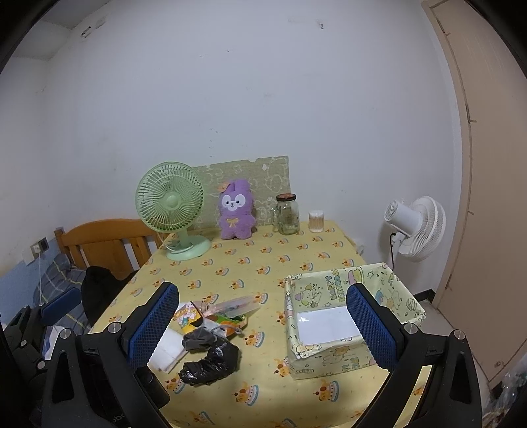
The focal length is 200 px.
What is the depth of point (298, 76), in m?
0.64
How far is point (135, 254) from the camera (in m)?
0.89
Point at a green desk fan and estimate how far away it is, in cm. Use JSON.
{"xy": [169, 194], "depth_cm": 52.7}
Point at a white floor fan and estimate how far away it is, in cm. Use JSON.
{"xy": [420, 223], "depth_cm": 63.8}
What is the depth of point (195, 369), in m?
0.23
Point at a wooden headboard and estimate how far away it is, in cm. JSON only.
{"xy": [99, 239], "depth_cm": 85.1}
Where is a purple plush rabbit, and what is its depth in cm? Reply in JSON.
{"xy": [236, 220], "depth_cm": 73.0}
